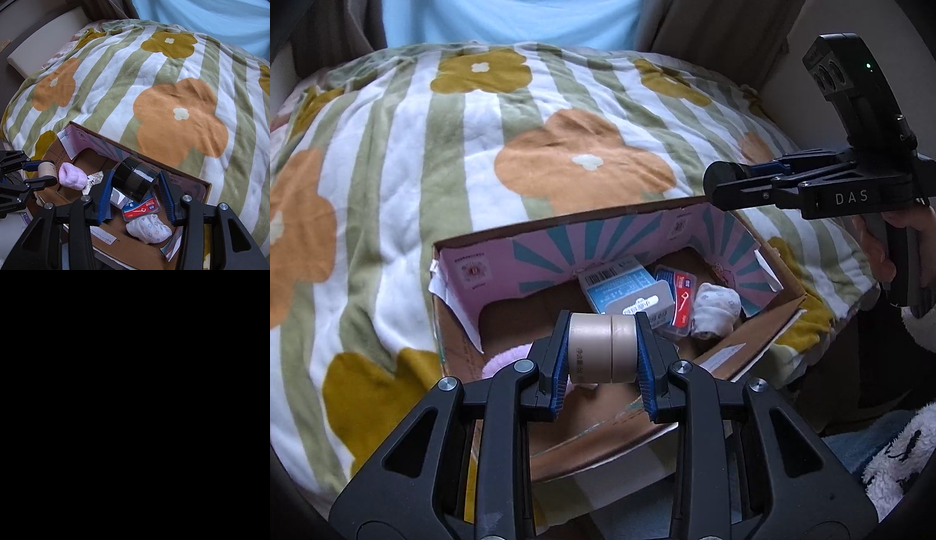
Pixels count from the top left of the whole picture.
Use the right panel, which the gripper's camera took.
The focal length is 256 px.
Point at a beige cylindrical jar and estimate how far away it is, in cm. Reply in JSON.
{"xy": [602, 353], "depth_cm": 10.4}
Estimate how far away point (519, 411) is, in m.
0.064
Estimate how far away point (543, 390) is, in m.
0.074
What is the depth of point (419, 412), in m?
0.055
